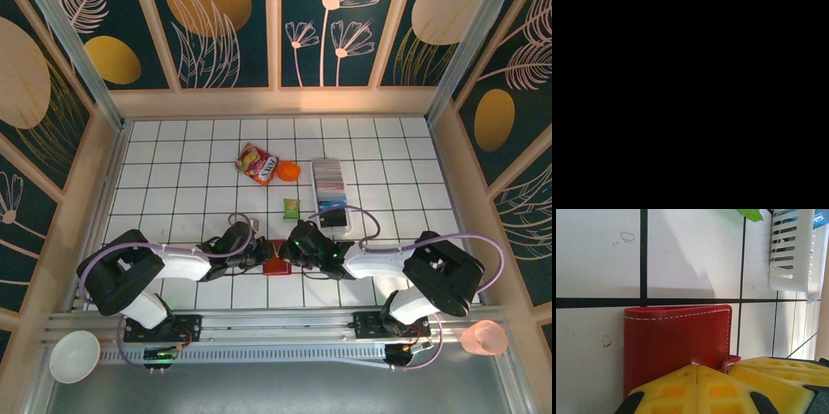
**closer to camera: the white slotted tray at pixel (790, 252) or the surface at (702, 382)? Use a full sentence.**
For the white slotted tray at pixel (790, 252) versus the surface at (702, 382), closer to the camera is the surface at (702, 382).

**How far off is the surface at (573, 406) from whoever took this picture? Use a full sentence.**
From the lens, the surface at (573, 406) is about 2.7in away.

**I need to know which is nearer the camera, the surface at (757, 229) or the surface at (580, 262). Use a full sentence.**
Of the two, the surface at (757, 229) and the surface at (580, 262), the one nearest the camera is the surface at (580, 262).

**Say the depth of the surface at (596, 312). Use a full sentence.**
The distance between the lens and the surface at (596, 312) is 2.8in.

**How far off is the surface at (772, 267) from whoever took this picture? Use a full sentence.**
Measured from the camera, the surface at (772, 267) is 7.7in away.

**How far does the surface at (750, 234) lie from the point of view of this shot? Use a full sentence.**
The surface at (750, 234) lies at roughly 6.2in from the camera.

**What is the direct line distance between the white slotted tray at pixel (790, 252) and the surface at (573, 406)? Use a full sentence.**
The Euclidean distance from the white slotted tray at pixel (790, 252) to the surface at (573, 406) measures 8.3in.

